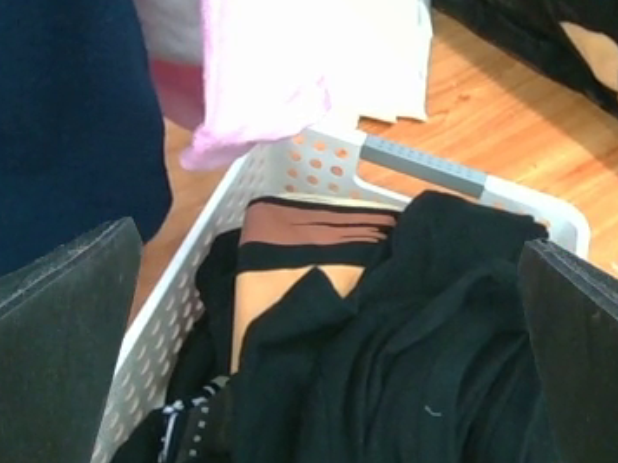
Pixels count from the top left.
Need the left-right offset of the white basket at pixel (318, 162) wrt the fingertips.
Left 1.3 cm
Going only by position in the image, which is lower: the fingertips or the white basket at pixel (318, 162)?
The fingertips
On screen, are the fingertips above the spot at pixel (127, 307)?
Yes
